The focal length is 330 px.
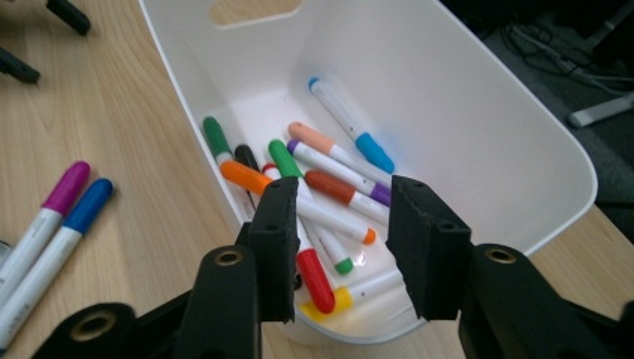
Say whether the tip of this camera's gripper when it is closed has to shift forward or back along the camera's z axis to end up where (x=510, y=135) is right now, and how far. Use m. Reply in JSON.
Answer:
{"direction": "forward", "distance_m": 0.097}

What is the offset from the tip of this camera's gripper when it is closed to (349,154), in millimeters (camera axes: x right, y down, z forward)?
(22, -30, 194)

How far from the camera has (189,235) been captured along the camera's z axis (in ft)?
0.880

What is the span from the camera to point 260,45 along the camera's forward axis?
296mm

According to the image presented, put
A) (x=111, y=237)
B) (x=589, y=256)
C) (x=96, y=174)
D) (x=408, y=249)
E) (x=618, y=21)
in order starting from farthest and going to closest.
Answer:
(x=618, y=21) > (x=589, y=256) > (x=96, y=174) > (x=111, y=237) > (x=408, y=249)

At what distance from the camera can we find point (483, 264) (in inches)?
2.63

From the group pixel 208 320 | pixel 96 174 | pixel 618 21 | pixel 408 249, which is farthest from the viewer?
pixel 618 21

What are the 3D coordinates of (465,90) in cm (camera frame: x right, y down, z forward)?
(10.5, -6.3, 22.7)

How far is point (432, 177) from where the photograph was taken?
28.4cm

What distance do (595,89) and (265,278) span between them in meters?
1.970

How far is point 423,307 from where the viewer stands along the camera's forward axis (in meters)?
0.079

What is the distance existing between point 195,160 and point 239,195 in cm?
6.6

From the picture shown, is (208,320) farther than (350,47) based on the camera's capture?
No

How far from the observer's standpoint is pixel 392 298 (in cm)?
26.1

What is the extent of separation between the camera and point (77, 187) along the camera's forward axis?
0.855ft

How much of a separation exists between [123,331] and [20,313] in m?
0.239

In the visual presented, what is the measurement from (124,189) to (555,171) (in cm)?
31.9

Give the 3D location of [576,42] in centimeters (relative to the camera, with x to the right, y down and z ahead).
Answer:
(131.3, -69.3, 163.1)

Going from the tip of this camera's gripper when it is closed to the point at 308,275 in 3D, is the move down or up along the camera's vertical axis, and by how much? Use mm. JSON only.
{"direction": "down", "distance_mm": 64}

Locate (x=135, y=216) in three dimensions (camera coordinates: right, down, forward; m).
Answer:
(-0.150, 0.030, 0.269)

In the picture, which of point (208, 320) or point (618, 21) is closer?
point (208, 320)

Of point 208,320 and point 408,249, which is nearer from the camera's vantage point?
point 208,320

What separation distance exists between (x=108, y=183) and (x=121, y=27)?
0.695ft

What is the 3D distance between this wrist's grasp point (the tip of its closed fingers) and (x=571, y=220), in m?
0.119

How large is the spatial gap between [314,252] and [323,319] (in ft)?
0.163

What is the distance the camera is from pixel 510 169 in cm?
21.8

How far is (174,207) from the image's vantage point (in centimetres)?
27.8
